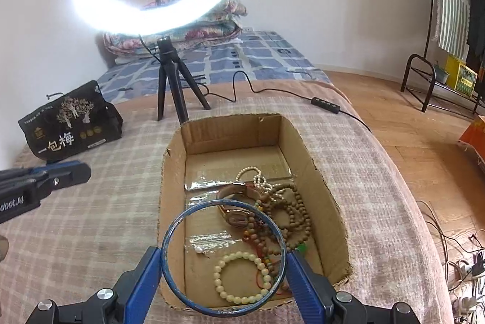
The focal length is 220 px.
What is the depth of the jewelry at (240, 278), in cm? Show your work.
Real span ~ 5.8 cm
Endpoints: (215, 287), (268, 269)
Span in the image = sqrt((268 - 215)**2 + (287 - 269)**2) = 56 px
Depth = focal length * real span / span in the image = 220 * 5.8 / 56 = 22.8 cm
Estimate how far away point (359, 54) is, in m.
1.294
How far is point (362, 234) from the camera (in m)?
0.244
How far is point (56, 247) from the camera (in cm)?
27.6
